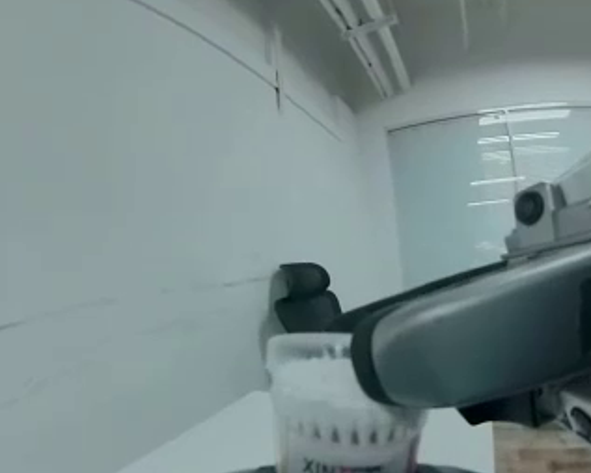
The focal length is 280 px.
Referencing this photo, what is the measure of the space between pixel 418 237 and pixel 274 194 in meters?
1.632

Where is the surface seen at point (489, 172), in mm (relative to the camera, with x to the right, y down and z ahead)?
(1699, -692, 2277)

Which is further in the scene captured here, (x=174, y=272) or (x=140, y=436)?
(x=174, y=272)

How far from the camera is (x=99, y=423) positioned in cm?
56.2

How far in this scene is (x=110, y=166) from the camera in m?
0.814

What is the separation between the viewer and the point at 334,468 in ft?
0.195

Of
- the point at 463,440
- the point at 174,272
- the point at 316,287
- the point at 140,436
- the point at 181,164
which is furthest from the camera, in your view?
the point at 316,287

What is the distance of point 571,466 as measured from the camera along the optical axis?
0.680 meters

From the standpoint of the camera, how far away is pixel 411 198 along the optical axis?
8.559ft

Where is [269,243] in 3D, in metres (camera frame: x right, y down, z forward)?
(-0.124, 0.029, 1.374)

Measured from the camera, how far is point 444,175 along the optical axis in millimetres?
2477

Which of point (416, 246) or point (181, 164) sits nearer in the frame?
point (181, 164)

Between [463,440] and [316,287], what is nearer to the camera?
[463,440]

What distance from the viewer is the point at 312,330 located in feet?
4.046

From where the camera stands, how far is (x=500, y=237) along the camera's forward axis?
7.086 ft

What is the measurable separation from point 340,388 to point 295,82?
217.1 centimetres

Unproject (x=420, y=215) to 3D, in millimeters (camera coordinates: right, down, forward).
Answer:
(1151, -247, 2546)

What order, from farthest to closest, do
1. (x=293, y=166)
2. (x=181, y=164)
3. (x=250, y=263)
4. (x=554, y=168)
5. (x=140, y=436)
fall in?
(x=554, y=168) → (x=293, y=166) → (x=250, y=263) → (x=181, y=164) → (x=140, y=436)

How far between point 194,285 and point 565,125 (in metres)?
3.177

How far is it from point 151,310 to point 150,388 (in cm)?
23.0

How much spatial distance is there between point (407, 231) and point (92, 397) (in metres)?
2.604

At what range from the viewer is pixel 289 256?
1487 mm

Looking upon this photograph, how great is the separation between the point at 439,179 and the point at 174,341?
2.541 metres
